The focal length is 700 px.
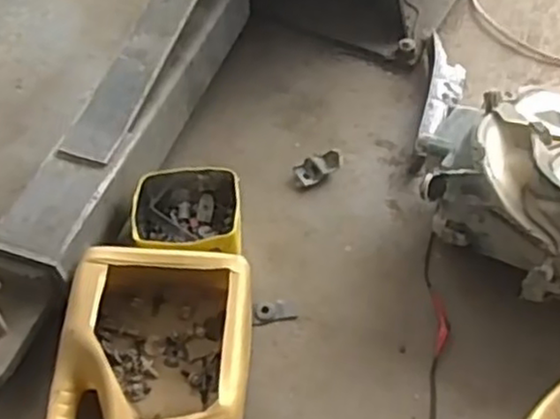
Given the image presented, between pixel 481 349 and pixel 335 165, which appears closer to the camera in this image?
pixel 481 349

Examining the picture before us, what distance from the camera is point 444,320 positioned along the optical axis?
89.4 centimetres

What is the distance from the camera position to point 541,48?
1.215 metres

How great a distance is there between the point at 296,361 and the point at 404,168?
348mm

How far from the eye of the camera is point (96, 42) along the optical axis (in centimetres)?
122.5

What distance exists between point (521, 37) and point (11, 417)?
1010mm

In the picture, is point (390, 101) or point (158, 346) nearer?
point (158, 346)

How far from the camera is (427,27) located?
1229 millimetres

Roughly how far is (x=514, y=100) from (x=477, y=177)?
132 mm

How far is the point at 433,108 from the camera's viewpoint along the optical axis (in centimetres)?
105.5

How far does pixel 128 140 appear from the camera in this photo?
0.933 meters

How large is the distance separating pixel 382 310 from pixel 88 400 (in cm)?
36.9

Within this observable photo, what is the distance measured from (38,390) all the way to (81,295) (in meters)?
0.118

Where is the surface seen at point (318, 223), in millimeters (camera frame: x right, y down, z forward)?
(56, 18, 991)

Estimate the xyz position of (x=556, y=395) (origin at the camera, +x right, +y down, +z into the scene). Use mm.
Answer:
(307, 205, 774)

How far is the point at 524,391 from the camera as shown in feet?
2.778

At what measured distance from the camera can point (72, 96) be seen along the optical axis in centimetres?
115.0

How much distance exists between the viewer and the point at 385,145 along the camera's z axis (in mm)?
1076

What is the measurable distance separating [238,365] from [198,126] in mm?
449

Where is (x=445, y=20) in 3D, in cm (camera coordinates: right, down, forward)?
(30.5, -34.8, 125.3)
